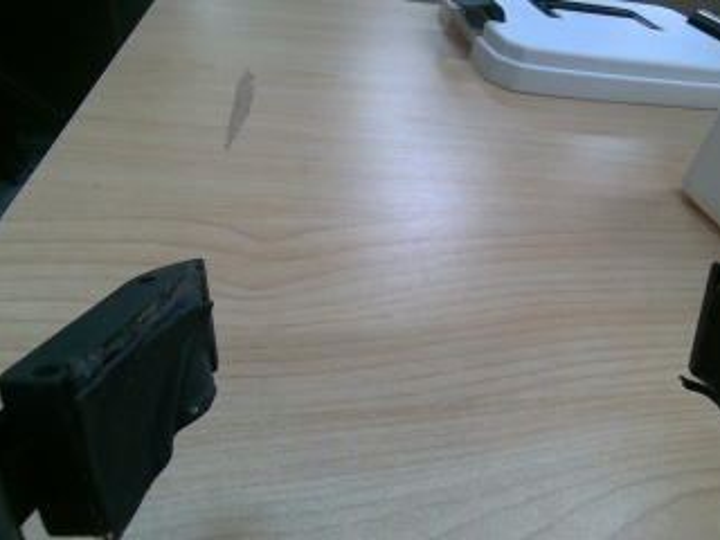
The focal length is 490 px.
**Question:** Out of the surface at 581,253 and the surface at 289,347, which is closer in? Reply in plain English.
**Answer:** For the surface at 581,253 versus the surface at 289,347, closer to the camera is the surface at 289,347.

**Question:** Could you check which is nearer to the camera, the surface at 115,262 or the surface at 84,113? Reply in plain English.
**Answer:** The nearer to the camera, of the surface at 115,262 and the surface at 84,113, is the surface at 115,262.

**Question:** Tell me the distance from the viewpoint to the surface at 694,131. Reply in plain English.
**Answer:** The image puts the surface at 694,131 at a depth of 314 mm.

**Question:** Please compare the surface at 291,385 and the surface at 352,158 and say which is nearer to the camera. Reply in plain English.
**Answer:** Weighing the surface at 291,385 against the surface at 352,158 for camera distance, the nearer is the surface at 291,385.

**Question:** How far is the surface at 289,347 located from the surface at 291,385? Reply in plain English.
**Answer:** The direct distance between the surface at 289,347 and the surface at 291,385 works out to 14 mm.

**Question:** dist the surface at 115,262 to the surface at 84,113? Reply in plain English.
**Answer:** The surface at 115,262 and the surface at 84,113 are 114 mm apart.

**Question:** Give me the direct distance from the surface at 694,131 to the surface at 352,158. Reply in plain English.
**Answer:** Straight-line distance, the surface at 694,131 to the surface at 352,158: 247 mm.

